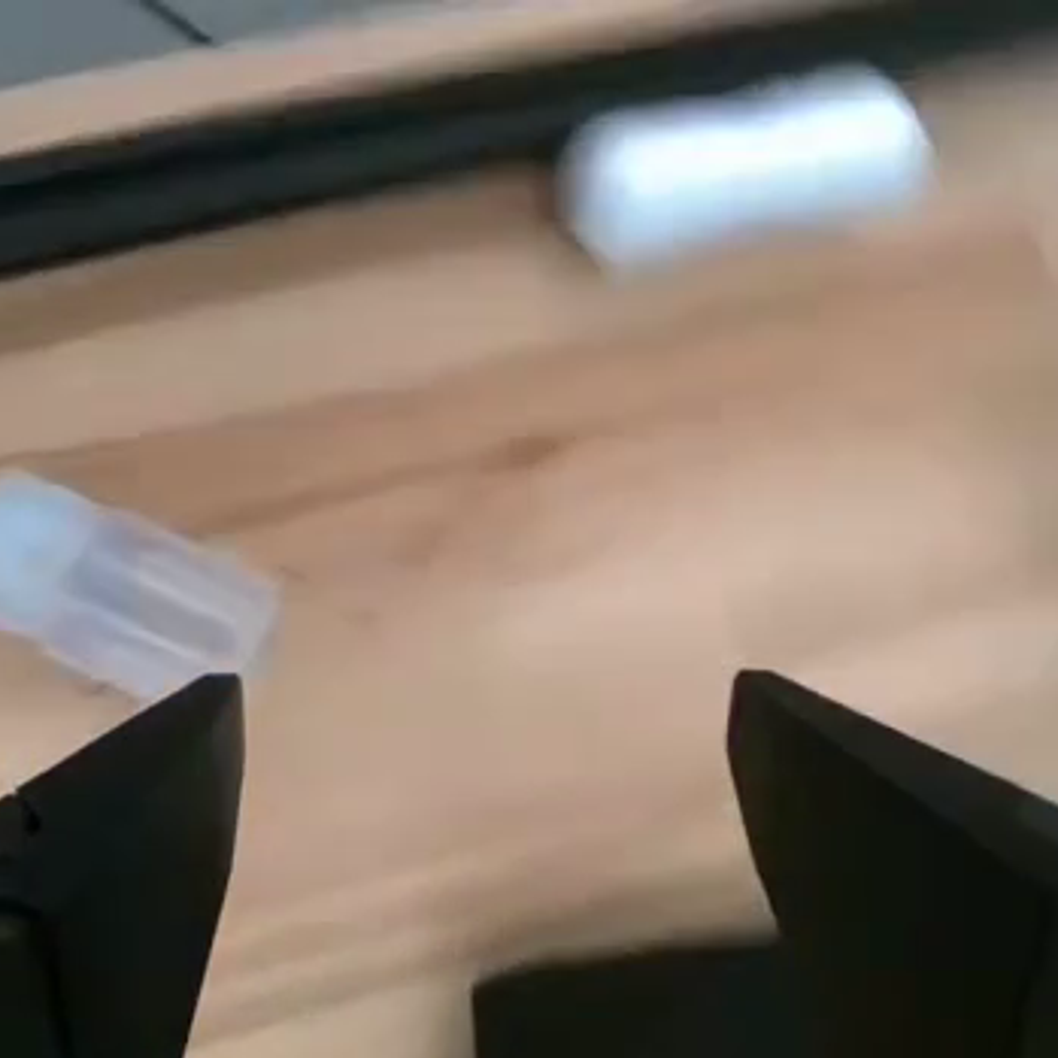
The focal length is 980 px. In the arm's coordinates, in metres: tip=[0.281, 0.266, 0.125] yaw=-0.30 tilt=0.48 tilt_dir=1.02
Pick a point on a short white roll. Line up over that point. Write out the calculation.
Short white roll: pixel (744, 159)
Spot straight below the gripper: (369, 693)
Offset right in the image ≈ 0.079 m
Offset up in the image ≈ 0.117 m
Image right, in the arm's axes = (cos(yaw), sin(yaw)) = (cos(-0.30), sin(-0.30)) = (0.955, -0.296)
Image up, in the arm's axes = (-sin(yaw), cos(yaw)) = (0.296, 0.955)
Move = offset right · image right + offset up · image up = 0.079 · (0.955, -0.296) + 0.117 · (0.296, 0.955) = (0.110, 0.088) m
New position = tip + move = (0.281, 0.266) + (0.110, 0.088) = (0.391, 0.354) m
Length of the move = √(0.110² + 0.088²) = 0.141 m
Lined up before the move (within 0.02 m)? 0.141 ≥ 0.02, so no
